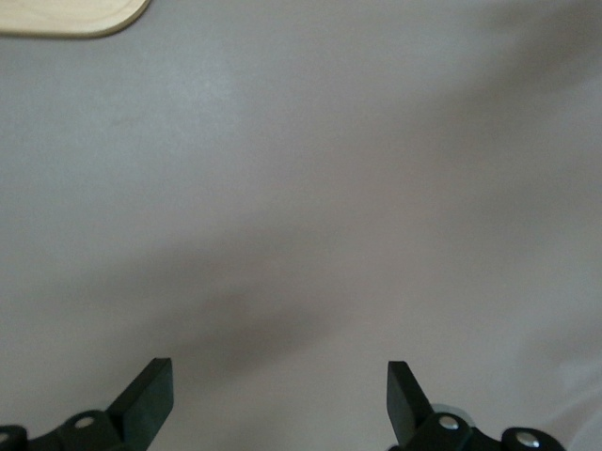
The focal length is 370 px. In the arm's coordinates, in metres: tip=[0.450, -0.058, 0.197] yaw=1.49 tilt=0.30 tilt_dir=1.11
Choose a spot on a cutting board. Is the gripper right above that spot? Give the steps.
Cutting board: pixel (28, 18)
Spot straight below the gripper: (235, 255)
Error right in the picture ≈ -0.144 m
Error up in the picture ≈ 0.201 m
Picture right, in the arm's axes = (cos(yaw), sin(yaw)) = (cos(1.49), sin(1.49)) = (0.081, 0.997)
Picture up, in the arm's axes = (-sin(yaw), cos(yaw)) = (-0.997, 0.081)
Move = error right · picture right + error up · picture up = -0.144 · (0.081, 0.997) + 0.201 · (-0.997, 0.081) = (-0.212, -0.127) m
New position = tip + move = (0.450, -0.058) + (-0.212, -0.127) = (0.238, -0.185) m
Length of the move = √((-0.212)² + (-0.127)²) = 0.247 m
Lined up (within 0.02 m)? 0.247 ≥ 0.02, so no
